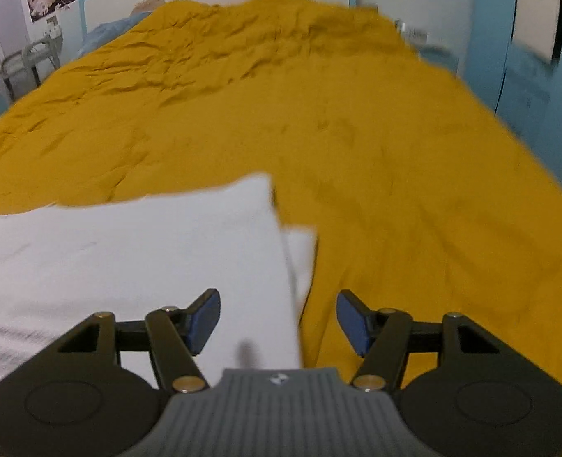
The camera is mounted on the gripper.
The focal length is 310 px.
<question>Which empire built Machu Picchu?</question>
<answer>The Inca Empire</answer>
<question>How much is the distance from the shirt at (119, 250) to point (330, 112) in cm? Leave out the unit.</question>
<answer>37.4</answer>
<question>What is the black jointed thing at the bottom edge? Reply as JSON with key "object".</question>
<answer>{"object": "gripper"}</answer>
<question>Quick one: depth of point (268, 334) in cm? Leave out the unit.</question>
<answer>20.7</answer>
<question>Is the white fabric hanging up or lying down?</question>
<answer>The white fabric is lying down.</answer>
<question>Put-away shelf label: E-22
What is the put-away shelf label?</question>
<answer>The put-away shelf label is E-22.</answer>
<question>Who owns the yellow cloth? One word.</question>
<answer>Unknown</answer>
